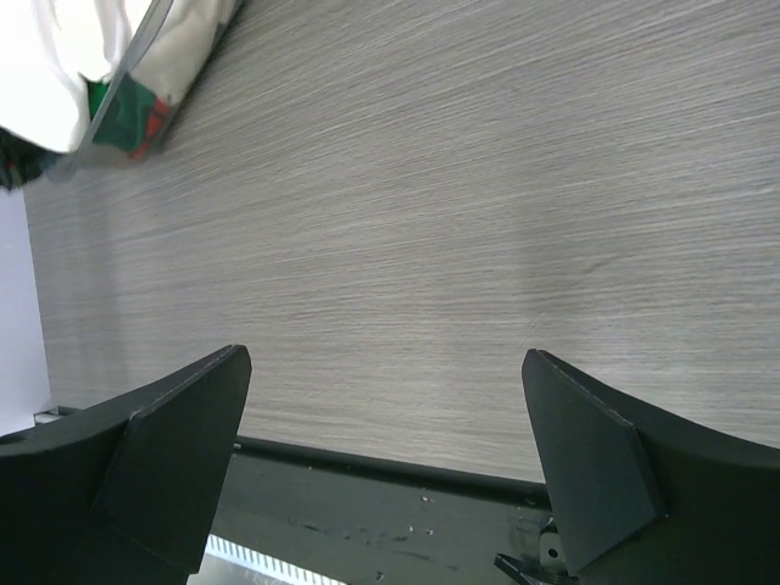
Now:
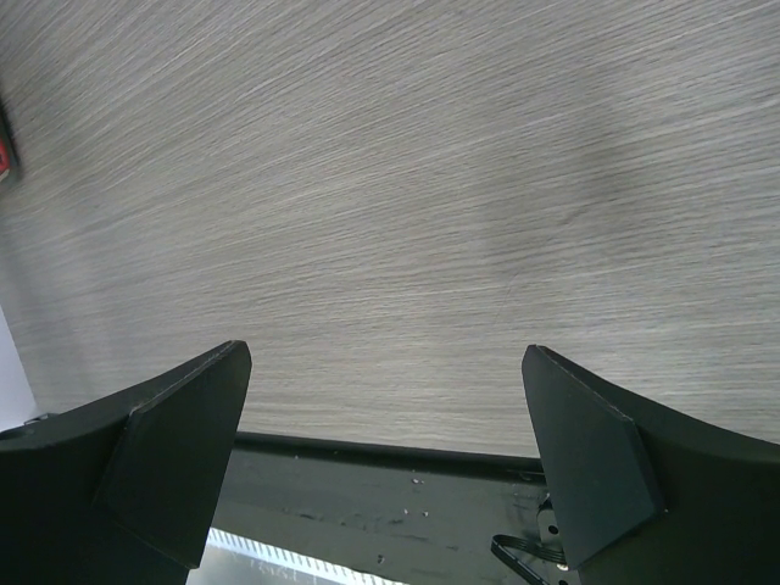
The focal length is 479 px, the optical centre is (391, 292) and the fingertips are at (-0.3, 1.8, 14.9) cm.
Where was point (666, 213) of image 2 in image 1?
[675, 272]
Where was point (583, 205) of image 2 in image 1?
[605, 258]
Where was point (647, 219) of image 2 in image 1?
[660, 275]
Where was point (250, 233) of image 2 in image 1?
[300, 253]
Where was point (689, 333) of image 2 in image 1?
[689, 377]
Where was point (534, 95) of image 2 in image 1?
[572, 163]
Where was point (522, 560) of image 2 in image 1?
[524, 575]
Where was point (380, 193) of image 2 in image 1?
[427, 230]
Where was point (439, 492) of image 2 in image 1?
[446, 512]
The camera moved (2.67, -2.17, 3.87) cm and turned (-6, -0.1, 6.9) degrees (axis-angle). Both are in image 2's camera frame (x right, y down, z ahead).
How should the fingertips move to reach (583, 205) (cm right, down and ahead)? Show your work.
Same point in image 1: (605, 258)
Lens distortion: small
Corrected for the turn = (605, 258) rotated by (6, 0.1, -6.9) degrees = (601, 181)
Shift in y = 181 - 205 = -24 px
Pixels from centre = 181 - 292 = -111 px
Depth = (focal length × move down - pixels from centre × move ahead) / shift = (479 × (-2.17) - (-111) × 3.87) / (-24) = (-1039.43 - (-429.57)) / (-24) = -609.86 / (-24) = 25.4 cm
Right of the camera = (x - centre x) × depth / focal length = (583 - 391) × 25.4 / 479 = 10.2 cm
Down from the camera = (y - centre y) × depth / focal length = (205 - 292) × 25.4 / 479 = -4.6 cm
Offset = (right, down, depth) - fingertips = (10.2, -4.6, 25.4) - (-0.3, 1.8, 14.9) = (10.5, -6.4, 10.5) cm
If I closed now, would that point be between the fingertips? no
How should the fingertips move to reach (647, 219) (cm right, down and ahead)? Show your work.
Same point in image 1: (660, 275)
Lens distortion: small
Corrected for the turn = (660, 275) rotated by (6, 0.1, -6.9) degrees = (657, 192)
Shift in y = 192 - 219 = -27 px
Pixels from centre = 192 - 292 = -100 px
Depth = (focal length × move down - pixels from centre × move ahead) / shift = (479 × (-2.17) - (-100) × 3.87) / (-27) = (-1039.43 - (-387)) / (-27) = -652.43 / (-27) = 24.2 cm
Right of the camera ≈ 13.1 cm
Down from the camera ≈ -3.7 cm
Offset = (right, down, depth) - fingertips = (13.1, -3.7, 24.2) - (-0.3, 1.8, 14.9) = (13.4, -5.5, 9.3) cm
If I closed now, would that point be between the fingertips? no
